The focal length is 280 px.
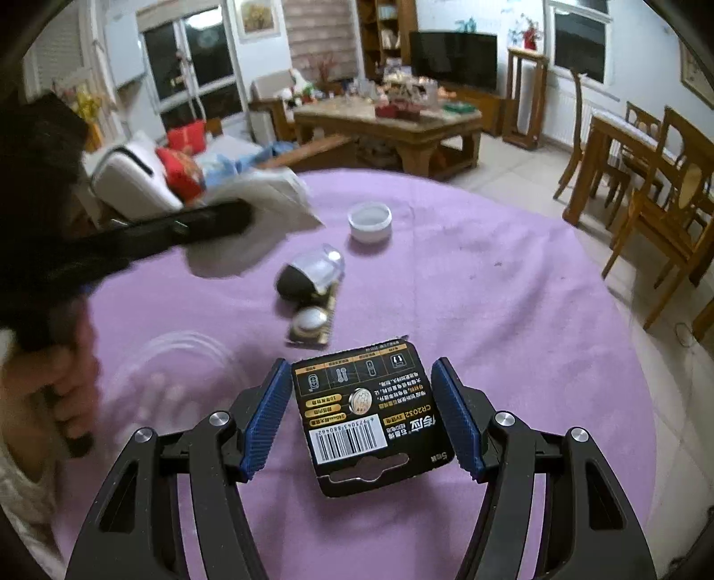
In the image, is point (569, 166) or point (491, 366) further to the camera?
point (569, 166)

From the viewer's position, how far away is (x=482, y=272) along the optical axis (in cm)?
19.1

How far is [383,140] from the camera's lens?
1.52 meters

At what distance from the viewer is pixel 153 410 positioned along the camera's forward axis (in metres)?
0.14

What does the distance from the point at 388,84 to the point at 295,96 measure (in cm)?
130.7

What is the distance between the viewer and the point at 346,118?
1619 millimetres

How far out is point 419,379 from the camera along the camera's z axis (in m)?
0.11

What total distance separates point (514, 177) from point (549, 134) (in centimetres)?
141.5

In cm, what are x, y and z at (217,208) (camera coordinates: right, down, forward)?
(-6.8, -4.4, 11.6)

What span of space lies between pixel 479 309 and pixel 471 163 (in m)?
2.19

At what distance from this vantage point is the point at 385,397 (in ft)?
0.34

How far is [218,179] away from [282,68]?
3.06 meters

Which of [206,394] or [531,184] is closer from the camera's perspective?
[206,394]

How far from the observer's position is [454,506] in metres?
0.10

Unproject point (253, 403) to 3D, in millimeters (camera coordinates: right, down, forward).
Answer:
(-35, 35, 83)

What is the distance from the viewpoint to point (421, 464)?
3.62 inches

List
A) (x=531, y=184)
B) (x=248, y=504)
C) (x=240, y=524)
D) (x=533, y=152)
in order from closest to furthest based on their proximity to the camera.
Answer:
(x=240, y=524) < (x=248, y=504) < (x=531, y=184) < (x=533, y=152)

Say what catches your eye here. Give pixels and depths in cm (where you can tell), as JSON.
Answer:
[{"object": "small gold blister pack", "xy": [313, 324], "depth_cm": 18.0}, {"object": "dark lid", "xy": [295, 283], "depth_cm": 19.3}, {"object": "white round cup", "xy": [369, 221], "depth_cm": 24.1}, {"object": "clear plastic lid", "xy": [179, 379]}, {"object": "black battery card", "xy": [366, 415], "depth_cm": 10.0}]
